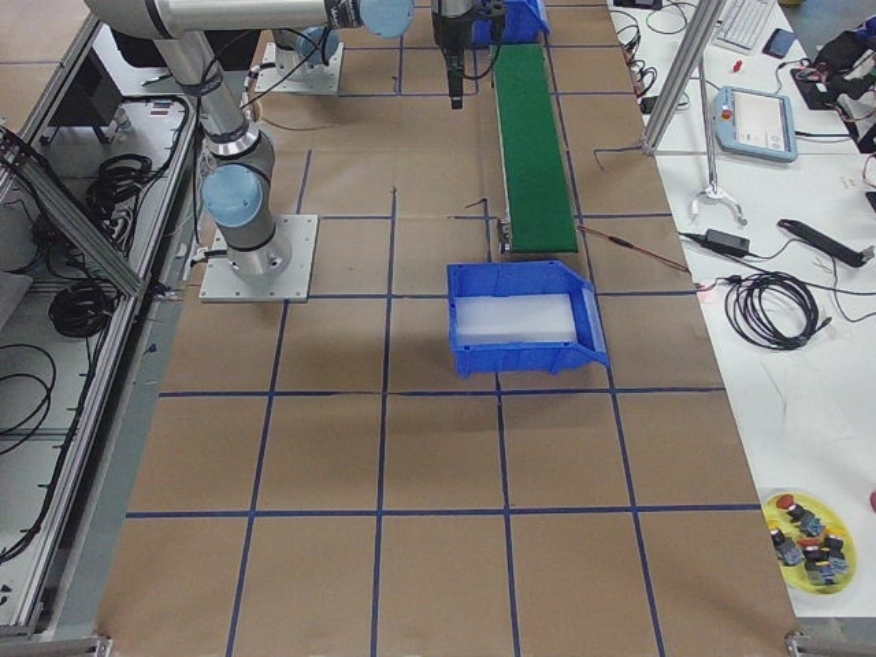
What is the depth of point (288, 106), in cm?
149.9
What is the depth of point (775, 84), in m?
1.666
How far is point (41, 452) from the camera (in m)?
1.668
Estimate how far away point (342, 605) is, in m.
0.871
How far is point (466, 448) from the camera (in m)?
1.004
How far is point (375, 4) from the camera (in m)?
0.693
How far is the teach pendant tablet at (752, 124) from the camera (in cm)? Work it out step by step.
Edge pixels: (711, 121), (792, 127)
Real size ≈ 24.2 cm
Apparent size = √((792 − 711)² + (127 − 121)²) = 81 px
Focal length ≈ 510 px
Distance from the camera = focal length × real size / apparent size = 510 × 24.2 / 81 = 152.4 cm
